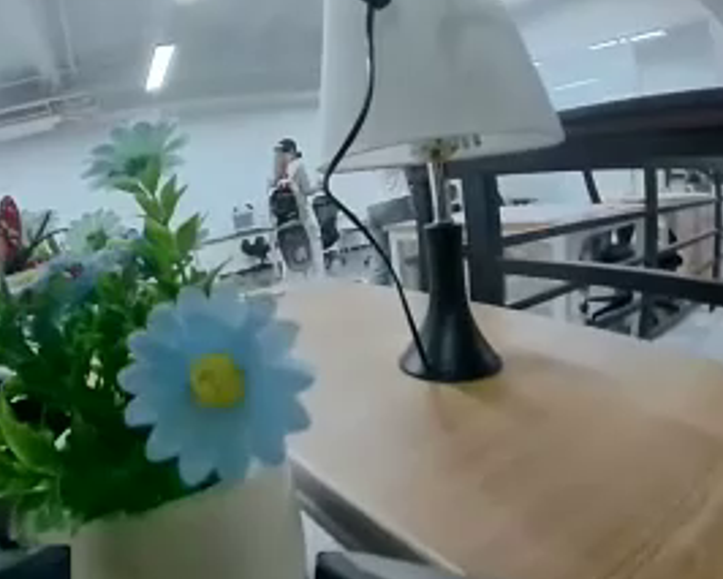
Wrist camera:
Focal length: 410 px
The range from the camera to the spot at pixel [53, 74] is three hundred sixty-eight centimetres.
Straight-line distance, the spot at pixel [490, 115] to the spot at pixel [482, 479]: twenty-three centimetres.
From the look of it, the spot at pixel [167, 4] is three hundred fifty-five centimetres from the camera.
Comparing how far the spot at pixel [482, 479] and the spot at pixel [490, 115] are from the camera, the farther is the spot at pixel [490, 115].
The spot at pixel [221, 164] has a depth from the camera of five hundred sixteen centimetres.
The spot at pixel [482, 343] sits forty-one centimetres from the camera.
The range from the camera to the spot at pixel [547, 330] is forty-nine centimetres.
